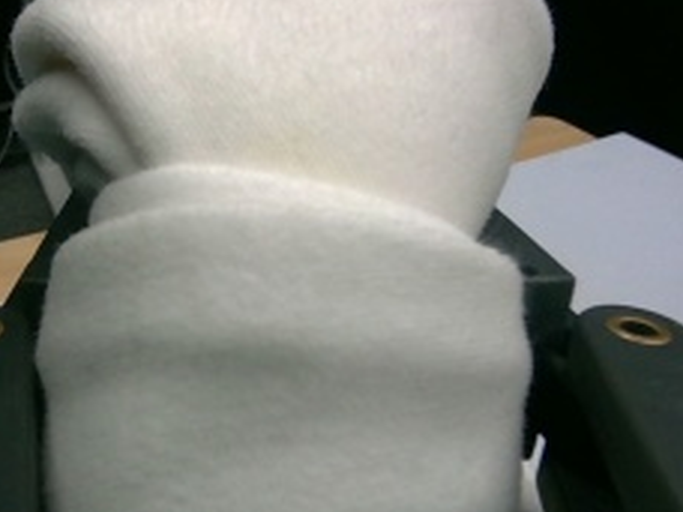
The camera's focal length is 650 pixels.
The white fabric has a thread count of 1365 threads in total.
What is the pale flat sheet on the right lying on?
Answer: A light wooden surface
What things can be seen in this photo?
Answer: White fabric, dark gripper parts, a pale sheet, a wooden surface
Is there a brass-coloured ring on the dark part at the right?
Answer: Yes, there is
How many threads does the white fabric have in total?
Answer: The white fabric has 1365 threads in total.
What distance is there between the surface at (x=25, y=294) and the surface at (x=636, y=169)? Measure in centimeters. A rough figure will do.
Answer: Straight line: 76 centimetres.
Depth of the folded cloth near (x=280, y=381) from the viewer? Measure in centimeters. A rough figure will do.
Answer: It's about 6 centimetres away.
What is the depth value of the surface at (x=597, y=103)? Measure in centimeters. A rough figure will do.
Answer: It's 127 centimetres away.
